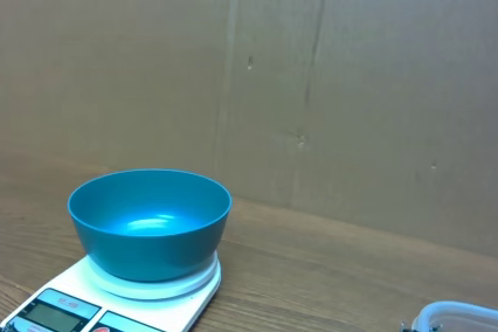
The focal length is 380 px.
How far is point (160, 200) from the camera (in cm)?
47.2
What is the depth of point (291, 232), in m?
0.564
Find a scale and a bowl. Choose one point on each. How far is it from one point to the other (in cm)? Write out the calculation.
Scale: at (103, 325), depth ≈ 33.7 cm
Bowl: at (147, 212), depth ≈ 47.1 cm
Offset in the image plane ≈ 10.1 cm
Depth offset = 47.1 − 33.7 = 13.4 cm
Total distance = √(offset in the image plane² + depth offset²) = √(10.1² + 13.4²) = 16.8 cm
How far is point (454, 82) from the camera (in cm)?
48.7
